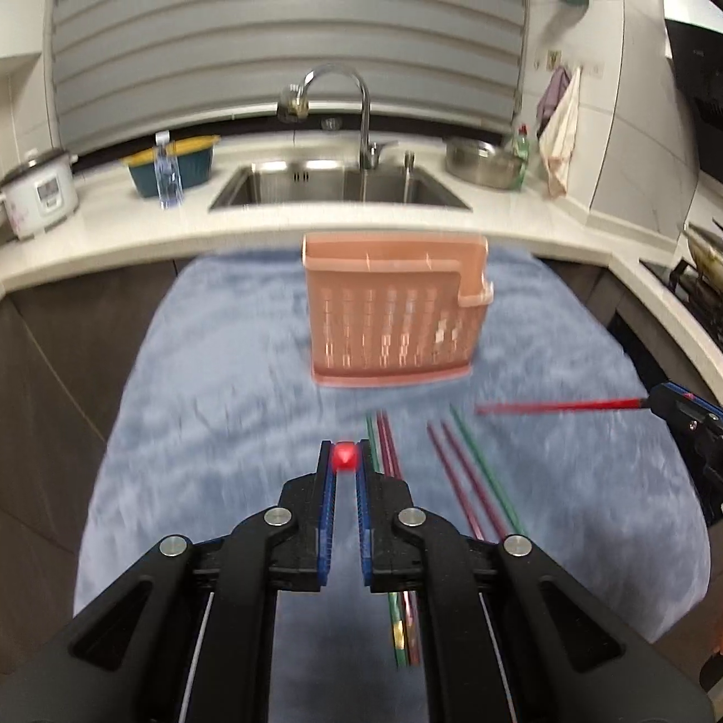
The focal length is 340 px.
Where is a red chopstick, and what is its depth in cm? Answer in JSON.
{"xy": [512, 407], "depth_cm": 34.6}
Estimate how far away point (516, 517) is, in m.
0.259
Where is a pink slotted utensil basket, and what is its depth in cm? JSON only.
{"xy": [398, 305], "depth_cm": 30.6}
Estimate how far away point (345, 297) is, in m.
0.300
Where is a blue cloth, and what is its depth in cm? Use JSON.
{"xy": [225, 415], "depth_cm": 33.5}
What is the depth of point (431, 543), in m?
0.065
